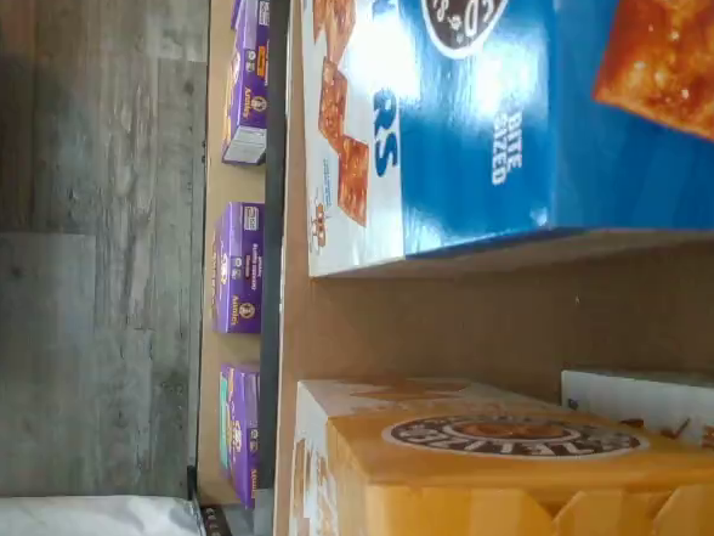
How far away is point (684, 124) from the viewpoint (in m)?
0.124

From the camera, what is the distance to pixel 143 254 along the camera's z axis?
1.013 metres

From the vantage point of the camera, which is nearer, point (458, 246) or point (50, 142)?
point (458, 246)

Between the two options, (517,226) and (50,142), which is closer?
(517,226)

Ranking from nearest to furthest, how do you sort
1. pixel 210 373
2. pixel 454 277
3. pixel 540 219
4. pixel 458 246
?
1. pixel 540 219
2. pixel 458 246
3. pixel 454 277
4. pixel 210 373

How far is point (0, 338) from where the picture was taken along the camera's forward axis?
960 mm

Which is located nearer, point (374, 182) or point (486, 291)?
point (374, 182)

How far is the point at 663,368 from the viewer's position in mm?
367

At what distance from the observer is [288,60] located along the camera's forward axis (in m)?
0.339

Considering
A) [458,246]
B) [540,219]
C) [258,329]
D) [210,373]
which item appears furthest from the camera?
[210,373]

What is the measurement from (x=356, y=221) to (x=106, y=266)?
2.715ft

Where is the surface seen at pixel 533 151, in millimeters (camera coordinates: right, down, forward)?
(31, -21, 131)

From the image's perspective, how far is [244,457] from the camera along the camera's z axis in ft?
2.512

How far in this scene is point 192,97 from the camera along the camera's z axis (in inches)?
41.18

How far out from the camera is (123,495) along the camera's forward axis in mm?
980

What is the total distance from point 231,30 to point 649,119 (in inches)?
37.10

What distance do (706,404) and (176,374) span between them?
2.789 ft

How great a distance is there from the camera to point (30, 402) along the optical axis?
3.159 feet

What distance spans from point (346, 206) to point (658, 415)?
147mm

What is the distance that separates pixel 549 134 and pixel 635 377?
215 mm

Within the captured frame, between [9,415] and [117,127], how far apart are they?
40.6 cm

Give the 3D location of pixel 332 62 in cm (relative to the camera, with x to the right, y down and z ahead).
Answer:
(-0.9, -7.5, 27.1)

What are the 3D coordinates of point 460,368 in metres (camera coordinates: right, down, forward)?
(0.049, 0.047, 0.342)
